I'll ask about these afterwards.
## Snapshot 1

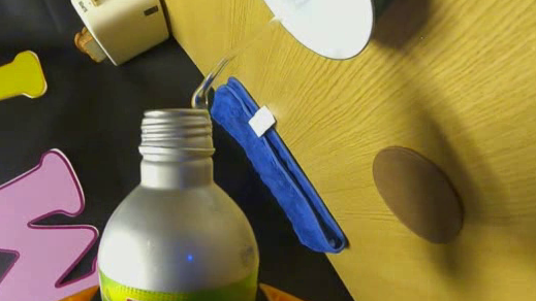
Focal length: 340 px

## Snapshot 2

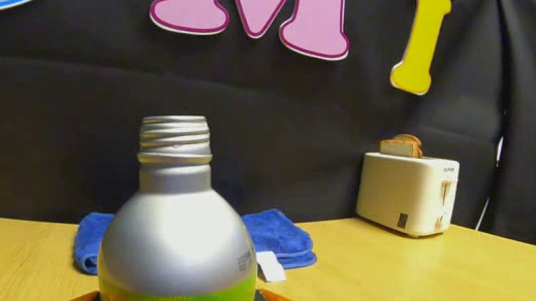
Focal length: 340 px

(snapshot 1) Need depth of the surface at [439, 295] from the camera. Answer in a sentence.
I'd say 25.9 cm.

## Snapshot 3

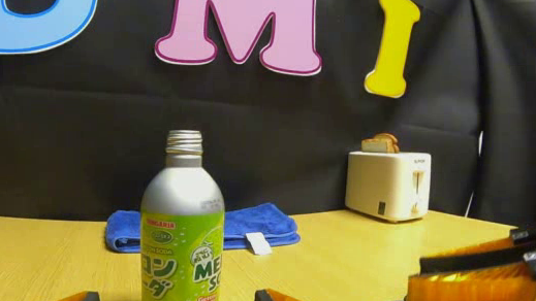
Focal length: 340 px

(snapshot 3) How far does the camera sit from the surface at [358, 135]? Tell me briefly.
About 83.7 cm from the camera.

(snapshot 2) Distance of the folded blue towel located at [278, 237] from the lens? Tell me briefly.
Approximately 45.8 cm.

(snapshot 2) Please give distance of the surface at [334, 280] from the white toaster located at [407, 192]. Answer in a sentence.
They're about 35.0 cm apart.

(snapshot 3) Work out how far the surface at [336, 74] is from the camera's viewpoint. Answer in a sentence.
The camera is 76.3 cm from the surface at [336, 74].

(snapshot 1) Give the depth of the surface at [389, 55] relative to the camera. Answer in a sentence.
The surface at [389, 55] sits about 17.3 cm away.

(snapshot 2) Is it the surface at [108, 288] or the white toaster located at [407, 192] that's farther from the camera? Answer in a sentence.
My answer is the white toaster located at [407, 192].

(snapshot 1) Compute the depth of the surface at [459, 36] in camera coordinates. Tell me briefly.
Somewhere near 11.8 cm.

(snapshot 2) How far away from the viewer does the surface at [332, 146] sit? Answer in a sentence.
I'd estimate 65.1 cm.

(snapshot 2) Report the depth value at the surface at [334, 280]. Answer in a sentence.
Its depth is about 39.1 cm.

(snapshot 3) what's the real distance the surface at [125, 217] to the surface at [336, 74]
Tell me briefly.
Looks like 57.4 cm.

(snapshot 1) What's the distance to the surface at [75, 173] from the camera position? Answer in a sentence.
The surface at [75, 173] sits about 57.5 cm away.

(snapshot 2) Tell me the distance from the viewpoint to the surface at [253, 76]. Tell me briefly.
Approximately 51.6 cm.

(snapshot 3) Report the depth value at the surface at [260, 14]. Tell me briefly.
Roughly 63.1 cm from the viewpoint.

